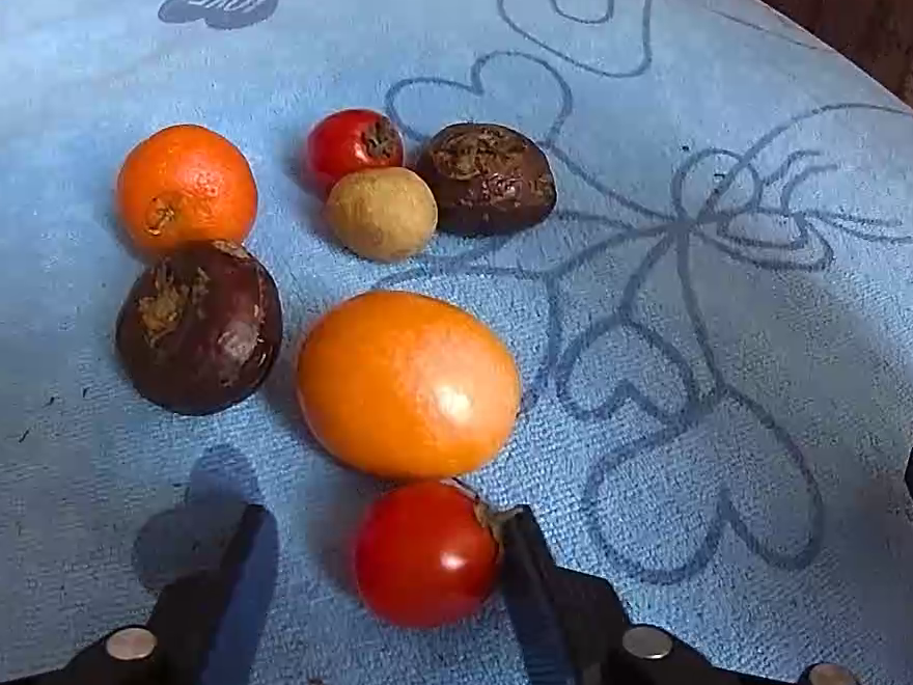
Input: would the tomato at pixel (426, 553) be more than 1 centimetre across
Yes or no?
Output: Yes.
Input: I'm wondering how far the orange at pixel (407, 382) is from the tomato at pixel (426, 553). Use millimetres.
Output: approx 31 millimetres
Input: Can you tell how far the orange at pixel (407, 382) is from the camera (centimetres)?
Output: Close to 11.5 centimetres.
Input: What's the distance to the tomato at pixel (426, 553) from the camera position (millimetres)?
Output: Maybe 104 millimetres.
